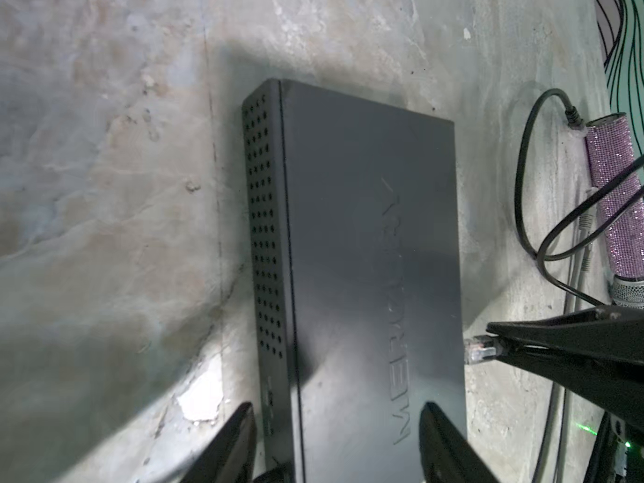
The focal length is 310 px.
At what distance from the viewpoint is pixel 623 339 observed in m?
0.143

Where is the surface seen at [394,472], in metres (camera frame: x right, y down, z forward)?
(0.031, 0.090, 0.132)

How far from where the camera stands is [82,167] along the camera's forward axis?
9.5cm

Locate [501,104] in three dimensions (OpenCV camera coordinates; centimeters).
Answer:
(14.0, -9.9, 23.5)

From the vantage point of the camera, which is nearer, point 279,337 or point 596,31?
point 279,337

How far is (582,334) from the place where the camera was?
0.154 m

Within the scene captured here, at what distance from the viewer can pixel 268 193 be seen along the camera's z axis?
4.24 inches

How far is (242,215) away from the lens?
0.122m

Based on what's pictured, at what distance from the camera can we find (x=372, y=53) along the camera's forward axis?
0.159 metres

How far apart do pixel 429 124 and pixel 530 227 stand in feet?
0.601

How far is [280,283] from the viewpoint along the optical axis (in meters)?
0.105

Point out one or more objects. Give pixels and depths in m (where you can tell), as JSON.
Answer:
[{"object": "table", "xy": [40, 190], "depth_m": 0.090}, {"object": "purple glittery cylinder", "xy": [619, 200]}, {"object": "looped black cable", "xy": [519, 181]}]

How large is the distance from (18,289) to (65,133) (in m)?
0.042

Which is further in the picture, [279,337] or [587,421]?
[587,421]

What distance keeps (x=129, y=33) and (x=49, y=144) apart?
40 mm

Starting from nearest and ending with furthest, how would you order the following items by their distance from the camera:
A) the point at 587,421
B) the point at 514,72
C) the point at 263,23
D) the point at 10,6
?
1. the point at 10,6
2. the point at 263,23
3. the point at 514,72
4. the point at 587,421

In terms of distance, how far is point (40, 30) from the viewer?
8.9 cm

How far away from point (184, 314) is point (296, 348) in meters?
0.040
